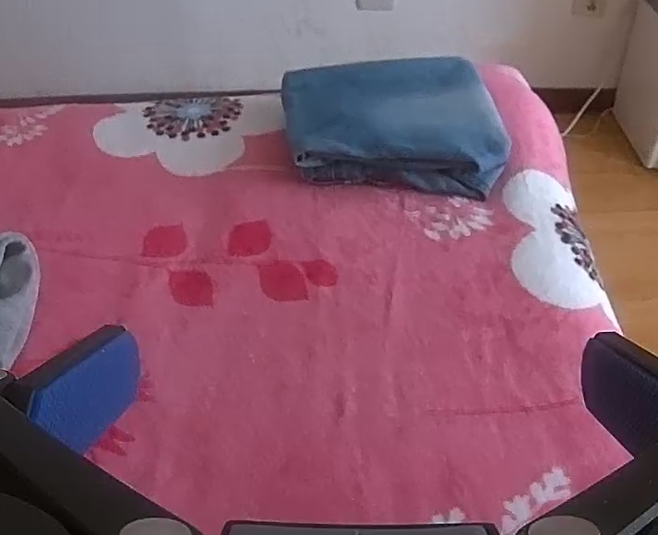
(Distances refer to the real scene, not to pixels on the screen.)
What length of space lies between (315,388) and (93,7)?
1317 millimetres

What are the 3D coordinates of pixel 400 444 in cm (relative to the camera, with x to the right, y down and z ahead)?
(4.6, 12.0, 45.2)

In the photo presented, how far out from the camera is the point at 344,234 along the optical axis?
1.985ft

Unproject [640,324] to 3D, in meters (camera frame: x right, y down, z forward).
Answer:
(0.574, 0.119, 1.188)

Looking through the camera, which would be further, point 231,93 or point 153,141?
point 231,93

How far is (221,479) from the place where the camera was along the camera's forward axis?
442 mm

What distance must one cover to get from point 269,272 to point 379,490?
8.87 inches

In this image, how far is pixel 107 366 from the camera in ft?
0.40

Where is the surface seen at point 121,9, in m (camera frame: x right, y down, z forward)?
(-0.494, -0.589, 1.478)

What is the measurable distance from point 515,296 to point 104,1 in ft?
4.30

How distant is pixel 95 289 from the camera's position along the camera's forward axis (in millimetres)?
602

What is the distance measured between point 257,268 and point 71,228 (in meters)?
0.21

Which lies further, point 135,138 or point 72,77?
point 72,77

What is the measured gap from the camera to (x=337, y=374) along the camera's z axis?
1.642 ft

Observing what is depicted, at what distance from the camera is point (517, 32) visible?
4.974 feet

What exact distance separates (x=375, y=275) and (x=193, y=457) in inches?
8.38

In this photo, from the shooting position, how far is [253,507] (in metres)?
0.42

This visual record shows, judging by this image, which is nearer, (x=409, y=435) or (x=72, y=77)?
(x=409, y=435)

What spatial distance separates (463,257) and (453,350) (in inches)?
3.92

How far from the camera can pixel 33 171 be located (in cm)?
72.1

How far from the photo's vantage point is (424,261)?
22.63 inches

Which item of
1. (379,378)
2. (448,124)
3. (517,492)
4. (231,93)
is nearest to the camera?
(517,492)

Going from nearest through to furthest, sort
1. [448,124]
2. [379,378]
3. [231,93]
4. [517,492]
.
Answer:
[517,492] → [379,378] → [448,124] → [231,93]
